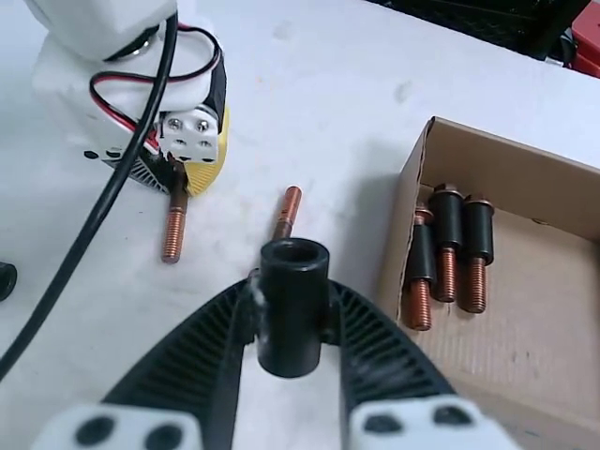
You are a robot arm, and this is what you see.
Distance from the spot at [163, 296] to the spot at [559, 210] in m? 0.237 m
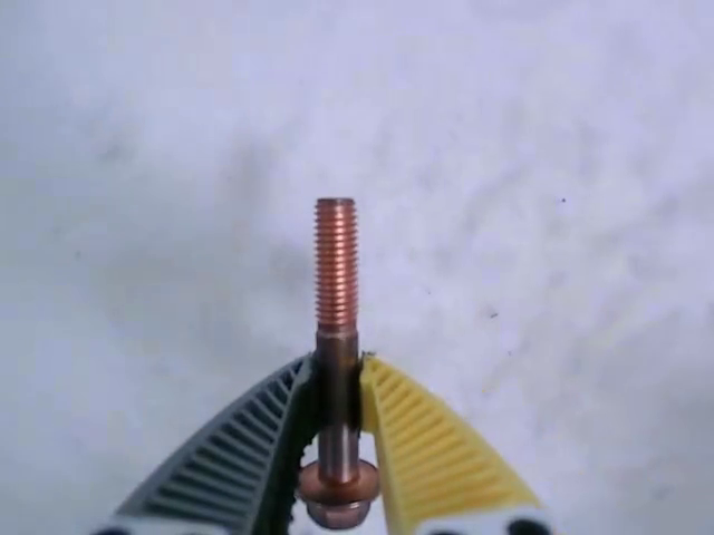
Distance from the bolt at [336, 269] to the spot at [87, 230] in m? 0.081 m
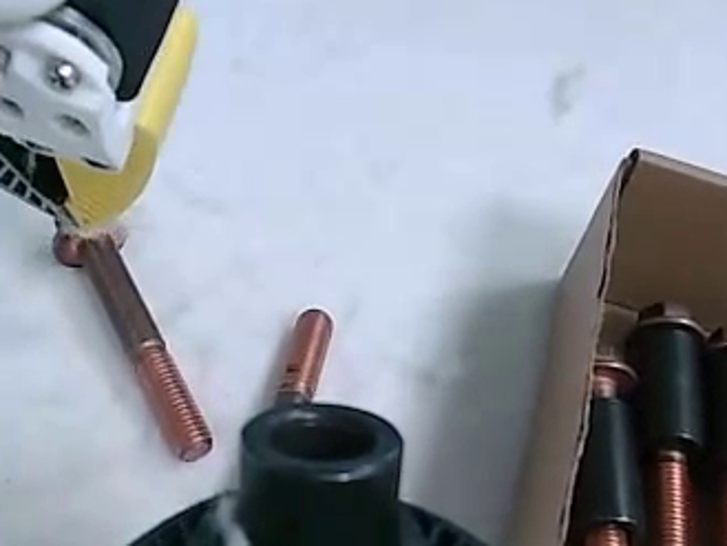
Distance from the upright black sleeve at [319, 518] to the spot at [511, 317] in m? 0.176 m
